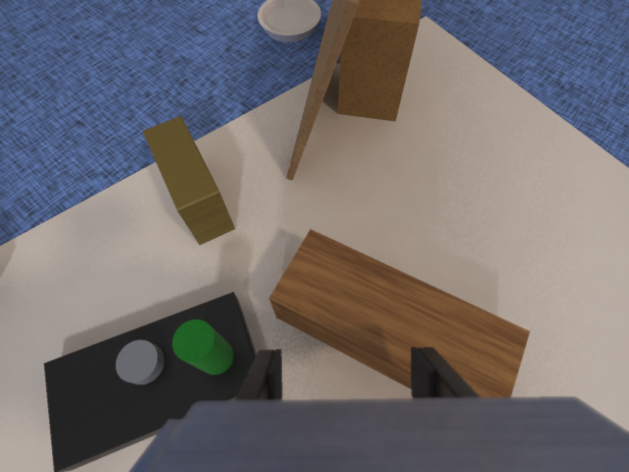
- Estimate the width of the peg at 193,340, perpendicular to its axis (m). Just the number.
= 0.017
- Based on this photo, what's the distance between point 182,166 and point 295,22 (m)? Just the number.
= 0.193
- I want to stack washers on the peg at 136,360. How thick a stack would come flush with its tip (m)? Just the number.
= 0.009
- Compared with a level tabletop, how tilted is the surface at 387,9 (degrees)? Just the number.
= 0
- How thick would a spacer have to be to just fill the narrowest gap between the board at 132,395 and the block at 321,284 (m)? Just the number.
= 0.017
